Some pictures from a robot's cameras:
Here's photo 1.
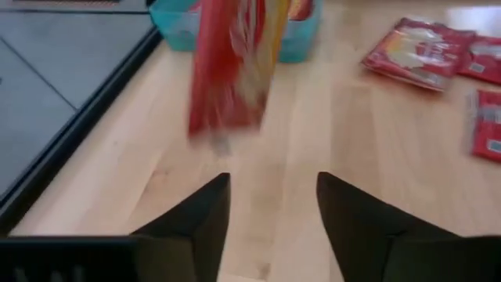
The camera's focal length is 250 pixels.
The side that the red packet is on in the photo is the right.
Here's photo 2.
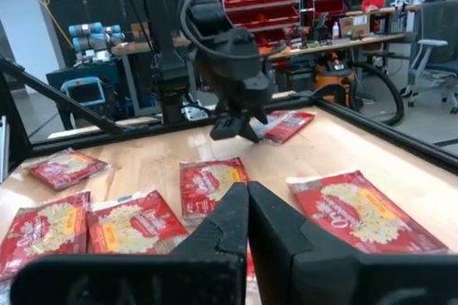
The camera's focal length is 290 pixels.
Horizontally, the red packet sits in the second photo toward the right.
